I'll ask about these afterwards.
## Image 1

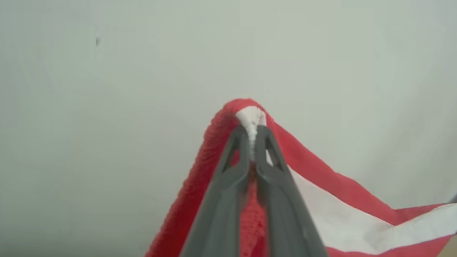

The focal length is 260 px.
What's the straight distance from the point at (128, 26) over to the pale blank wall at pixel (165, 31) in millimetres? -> 44mm.
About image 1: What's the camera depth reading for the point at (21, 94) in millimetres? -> 297mm.
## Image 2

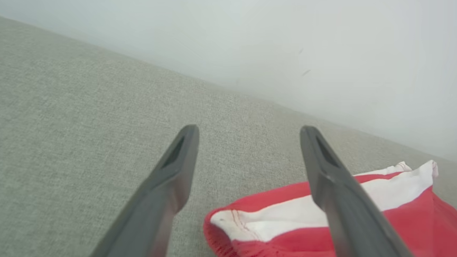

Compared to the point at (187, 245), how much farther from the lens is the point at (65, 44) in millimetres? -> 118mm.
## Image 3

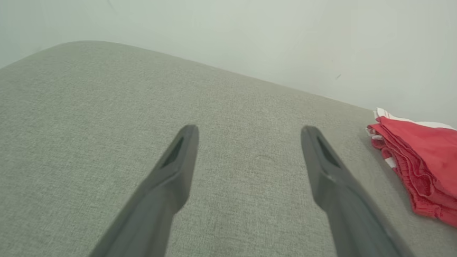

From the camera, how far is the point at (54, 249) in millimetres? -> 175mm.
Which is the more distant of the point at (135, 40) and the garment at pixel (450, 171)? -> The point at (135, 40).
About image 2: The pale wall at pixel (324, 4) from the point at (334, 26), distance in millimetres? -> 45mm.
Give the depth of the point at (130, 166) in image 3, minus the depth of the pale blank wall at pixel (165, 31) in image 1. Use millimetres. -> -87mm.
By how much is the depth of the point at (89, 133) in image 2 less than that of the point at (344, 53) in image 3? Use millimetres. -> 421mm.
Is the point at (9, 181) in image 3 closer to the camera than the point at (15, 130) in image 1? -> Yes.
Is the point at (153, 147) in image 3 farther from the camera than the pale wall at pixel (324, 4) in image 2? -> No.
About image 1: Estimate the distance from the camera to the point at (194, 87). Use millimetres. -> 372mm.
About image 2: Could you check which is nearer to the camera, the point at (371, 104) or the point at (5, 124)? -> The point at (5, 124).
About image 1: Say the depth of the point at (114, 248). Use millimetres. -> 462mm.
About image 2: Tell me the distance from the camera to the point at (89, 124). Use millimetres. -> 198mm.
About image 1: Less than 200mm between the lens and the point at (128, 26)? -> No.
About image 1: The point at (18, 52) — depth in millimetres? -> 276mm.
